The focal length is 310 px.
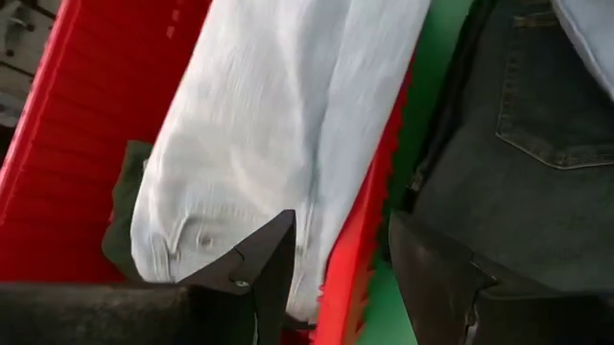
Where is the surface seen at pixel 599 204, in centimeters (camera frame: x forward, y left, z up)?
(27.6, -26.0, -2.6)

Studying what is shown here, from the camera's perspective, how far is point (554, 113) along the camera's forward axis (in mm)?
306

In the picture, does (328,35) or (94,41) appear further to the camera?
(94,41)

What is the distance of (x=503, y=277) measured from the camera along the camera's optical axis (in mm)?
63

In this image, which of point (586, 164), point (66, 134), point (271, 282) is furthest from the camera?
point (66, 134)

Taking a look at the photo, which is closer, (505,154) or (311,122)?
(311,122)

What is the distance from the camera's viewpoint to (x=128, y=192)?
459 millimetres

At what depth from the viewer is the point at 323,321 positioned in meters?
0.224

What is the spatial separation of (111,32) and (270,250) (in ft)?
1.601

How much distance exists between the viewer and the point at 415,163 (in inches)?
15.17

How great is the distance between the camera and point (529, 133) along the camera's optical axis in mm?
314

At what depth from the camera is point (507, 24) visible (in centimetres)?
33.8

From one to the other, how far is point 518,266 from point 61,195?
0.539 metres

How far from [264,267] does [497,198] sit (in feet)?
1.054

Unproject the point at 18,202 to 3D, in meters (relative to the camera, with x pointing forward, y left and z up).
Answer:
(0.367, 0.347, -0.032)

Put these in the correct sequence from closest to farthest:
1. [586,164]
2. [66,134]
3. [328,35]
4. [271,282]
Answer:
[271,282] < [328,35] < [586,164] < [66,134]

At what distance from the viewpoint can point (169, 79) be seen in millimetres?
517

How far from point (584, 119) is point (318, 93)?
27.4cm

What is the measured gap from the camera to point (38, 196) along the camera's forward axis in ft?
1.254

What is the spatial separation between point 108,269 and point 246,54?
423 millimetres

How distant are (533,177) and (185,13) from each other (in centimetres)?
55.7

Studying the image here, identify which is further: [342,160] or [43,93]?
[43,93]

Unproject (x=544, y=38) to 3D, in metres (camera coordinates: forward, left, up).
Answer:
(0.318, -0.243, 0.142)
